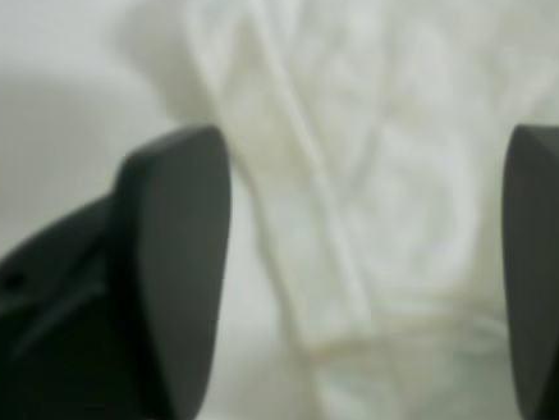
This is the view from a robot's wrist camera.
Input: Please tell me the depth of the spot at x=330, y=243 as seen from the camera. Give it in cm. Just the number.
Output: 24
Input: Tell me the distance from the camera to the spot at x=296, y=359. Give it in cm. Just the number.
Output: 25
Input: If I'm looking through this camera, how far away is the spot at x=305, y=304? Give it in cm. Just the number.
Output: 24
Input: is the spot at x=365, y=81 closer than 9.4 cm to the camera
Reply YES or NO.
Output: NO
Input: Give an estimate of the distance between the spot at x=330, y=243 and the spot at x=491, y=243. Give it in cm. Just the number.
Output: 5
